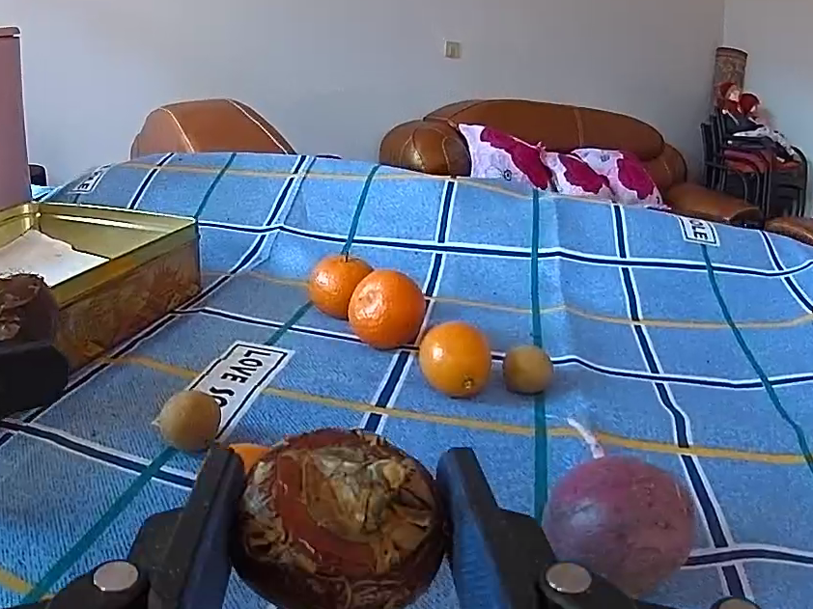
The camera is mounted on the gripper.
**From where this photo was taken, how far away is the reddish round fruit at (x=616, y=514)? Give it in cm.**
16 cm

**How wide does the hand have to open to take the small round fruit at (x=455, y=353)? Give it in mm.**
36 mm

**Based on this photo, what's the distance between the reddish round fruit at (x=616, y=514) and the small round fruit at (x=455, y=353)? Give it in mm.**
143 mm

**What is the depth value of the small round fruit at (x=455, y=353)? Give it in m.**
0.29 m

